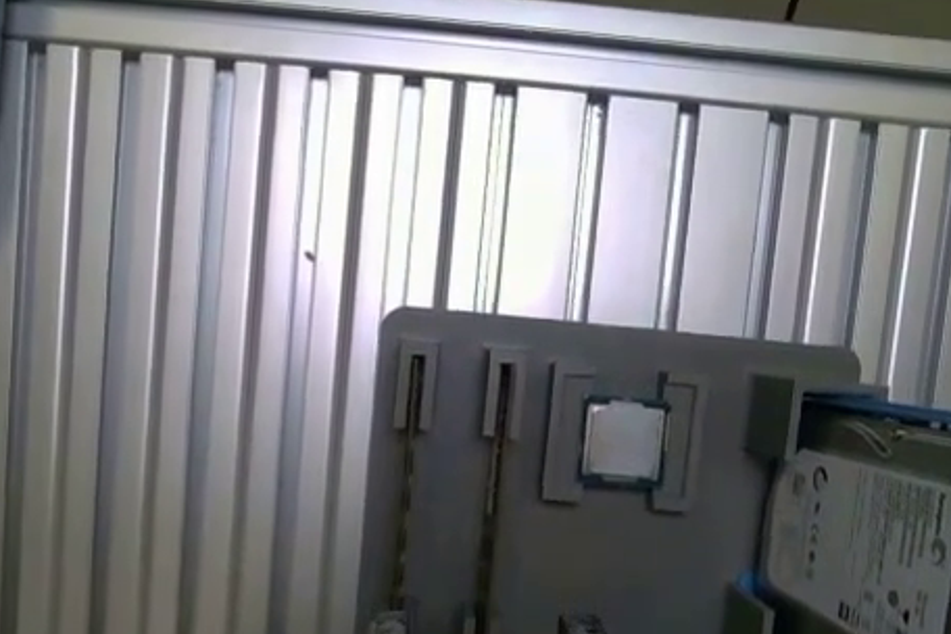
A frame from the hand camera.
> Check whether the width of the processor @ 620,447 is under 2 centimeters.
no
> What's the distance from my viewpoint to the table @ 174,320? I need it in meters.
roughly 0.355 meters
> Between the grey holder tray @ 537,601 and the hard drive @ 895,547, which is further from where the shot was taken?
the grey holder tray
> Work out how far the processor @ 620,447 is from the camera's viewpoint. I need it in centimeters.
roughly 34.2 centimeters
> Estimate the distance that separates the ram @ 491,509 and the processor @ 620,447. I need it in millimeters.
roughly 60 millimeters
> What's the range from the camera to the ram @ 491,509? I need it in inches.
roughly 13.8 inches
